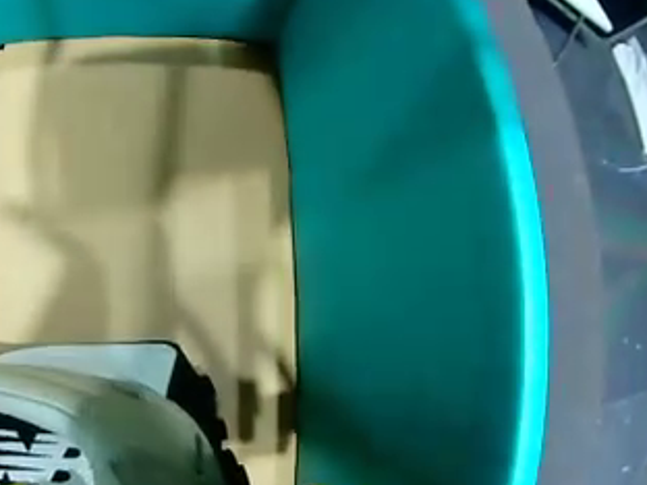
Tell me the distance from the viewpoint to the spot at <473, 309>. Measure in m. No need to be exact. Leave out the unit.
0.10

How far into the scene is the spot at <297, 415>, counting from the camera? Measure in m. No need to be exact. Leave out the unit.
0.19

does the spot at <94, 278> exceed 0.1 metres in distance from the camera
yes

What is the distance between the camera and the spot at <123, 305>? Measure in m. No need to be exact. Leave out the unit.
0.17

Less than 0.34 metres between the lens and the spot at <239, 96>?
yes

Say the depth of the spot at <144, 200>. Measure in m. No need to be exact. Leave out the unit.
0.19

